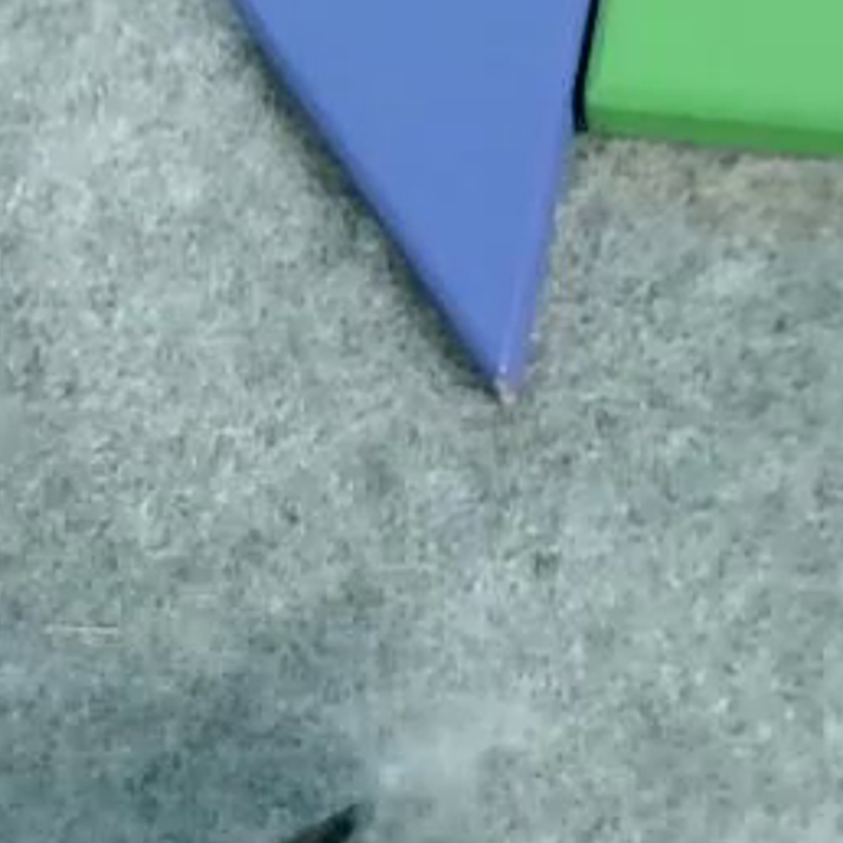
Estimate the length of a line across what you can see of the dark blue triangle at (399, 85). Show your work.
Actual span ~ 2.9 cm
Endpoints: (265, 62), (574, 115)
Span in the image = sqrt((574 - 265)**2 + (115 - 62)**2) = 314 px
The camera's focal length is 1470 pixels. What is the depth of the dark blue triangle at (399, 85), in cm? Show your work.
Depth = focal length * actual span / span in the image = 1470 * 2.9 / 314 = 13.6 cm
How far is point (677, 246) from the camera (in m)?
0.136
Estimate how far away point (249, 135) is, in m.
0.145
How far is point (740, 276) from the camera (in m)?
0.135
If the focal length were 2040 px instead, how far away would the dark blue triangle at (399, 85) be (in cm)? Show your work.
Depth = focal length * actual span / span in the image = 2040 * 2.9 / 314 = 18.8 cm
